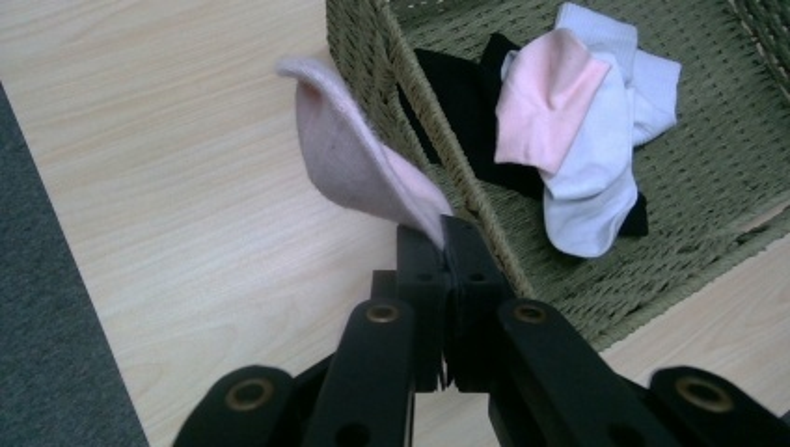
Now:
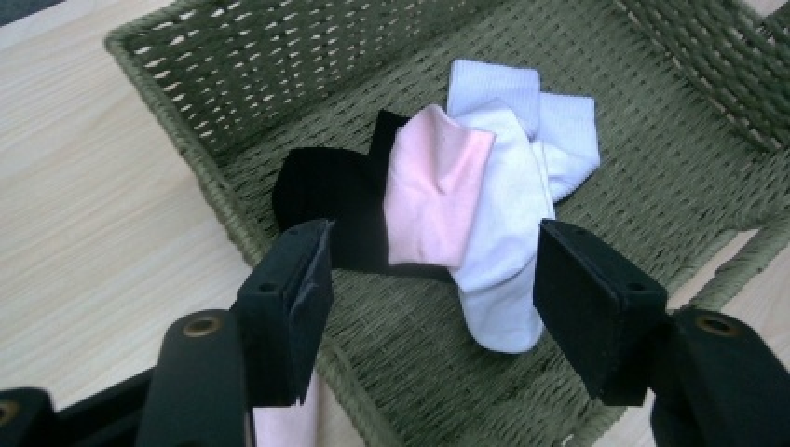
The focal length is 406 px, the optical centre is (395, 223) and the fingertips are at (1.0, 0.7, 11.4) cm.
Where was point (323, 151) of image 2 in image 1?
[440, 58]
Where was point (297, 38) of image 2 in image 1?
out of view
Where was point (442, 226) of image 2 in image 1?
[548, 137]
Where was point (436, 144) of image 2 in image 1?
[559, 63]
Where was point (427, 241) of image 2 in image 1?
[534, 146]
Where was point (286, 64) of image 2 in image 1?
out of view
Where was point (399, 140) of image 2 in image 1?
[520, 57]
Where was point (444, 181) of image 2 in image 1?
[557, 98]
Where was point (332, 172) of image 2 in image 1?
[447, 77]
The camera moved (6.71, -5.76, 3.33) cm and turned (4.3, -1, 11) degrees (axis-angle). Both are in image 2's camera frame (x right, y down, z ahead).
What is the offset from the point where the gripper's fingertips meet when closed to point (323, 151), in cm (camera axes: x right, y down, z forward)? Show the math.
Same point in image 1: (440, 58)
Lens distortion: small
With the camera's turn undone = (440, 58) rotated by (-4.3, 1, -11) degrees = (417, 86)
Shift in x = 417 - 323 = 94 px
Pixels from centre = 417 - 395 = 22 px
Depth = (focal length · move right - pixels from centre · move ahead) / shift = (406 · 6.71 - 22 · 3.33) / 94 = (2724.26 - 73.26) / 94 = 2651 / 94 = 28.2 cm
Right of the camera = (x - centre x) · depth / focal length = (323 - 395) · 28.2 / 406 = -5.0 cm
Down from the camera = (y - centre y) · depth / focal length = (151 - 223) · 28.2 / 406 = -5.0 cm
From the fingertips = (right, down, depth) - fingertips = (-5.0, -5.0, 28.2) - (1.0, 0.7, 11.4) = (-6.0, -5.7, 16.8) cm
If I closed now, would that point be between the fingertips? no
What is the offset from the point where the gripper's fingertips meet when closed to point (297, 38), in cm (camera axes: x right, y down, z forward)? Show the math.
Same point in image 1: out of view, so can't triangulate
Depth by eye ≈ 25.1 cm
Right of the camera ≈ -6.1 cm
Down from the camera ≈ -11.6 cm
From the fingertips = (right, down, depth) - fingertips = (-6.1, -11.6, 25.1) - (1.0, 0.7, 11.4) = (-7.1, -12.3, 13.7) cm
If I closed now, would that point be between the fingertips? no
